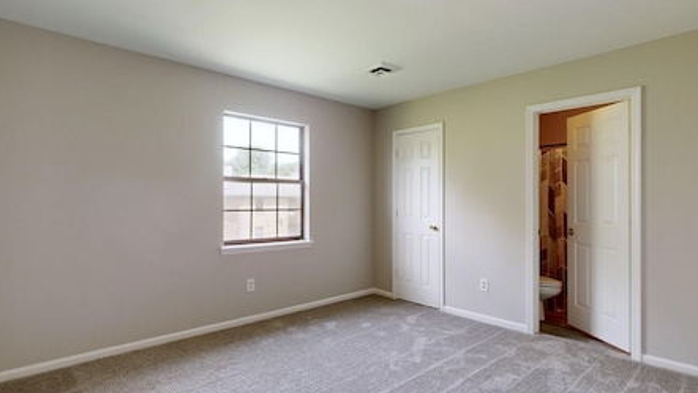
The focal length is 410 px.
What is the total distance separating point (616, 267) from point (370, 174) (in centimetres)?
271

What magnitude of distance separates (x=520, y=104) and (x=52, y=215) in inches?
150

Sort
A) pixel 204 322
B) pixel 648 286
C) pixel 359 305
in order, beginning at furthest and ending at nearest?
pixel 359 305, pixel 204 322, pixel 648 286

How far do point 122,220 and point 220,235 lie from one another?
2.73ft

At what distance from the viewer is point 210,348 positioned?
10.4 ft

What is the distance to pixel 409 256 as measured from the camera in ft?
15.4

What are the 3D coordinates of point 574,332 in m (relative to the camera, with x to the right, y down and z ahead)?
(2.03, 1.23, 3.69)

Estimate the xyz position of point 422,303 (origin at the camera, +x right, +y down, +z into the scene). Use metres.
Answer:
(0.81, 1.19, 4.51)

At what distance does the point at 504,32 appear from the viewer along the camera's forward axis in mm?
2789

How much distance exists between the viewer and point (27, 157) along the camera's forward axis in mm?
2682

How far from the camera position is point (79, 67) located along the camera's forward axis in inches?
114

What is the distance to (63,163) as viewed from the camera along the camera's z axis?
2.82 metres

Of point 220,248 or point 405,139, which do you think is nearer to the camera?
point 220,248

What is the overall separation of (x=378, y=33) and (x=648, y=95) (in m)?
1.99

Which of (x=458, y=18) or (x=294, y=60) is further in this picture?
(x=294, y=60)

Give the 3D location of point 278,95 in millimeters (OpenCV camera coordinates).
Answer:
(-715, -1024, 4100)

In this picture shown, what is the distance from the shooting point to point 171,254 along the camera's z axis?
132 inches

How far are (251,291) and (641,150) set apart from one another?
135 inches

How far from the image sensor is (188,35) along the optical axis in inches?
111

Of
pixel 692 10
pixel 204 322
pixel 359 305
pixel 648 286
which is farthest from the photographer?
pixel 359 305

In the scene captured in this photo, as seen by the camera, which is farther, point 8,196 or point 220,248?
point 220,248

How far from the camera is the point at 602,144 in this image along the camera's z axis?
3.45 meters

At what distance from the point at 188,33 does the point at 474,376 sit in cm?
304
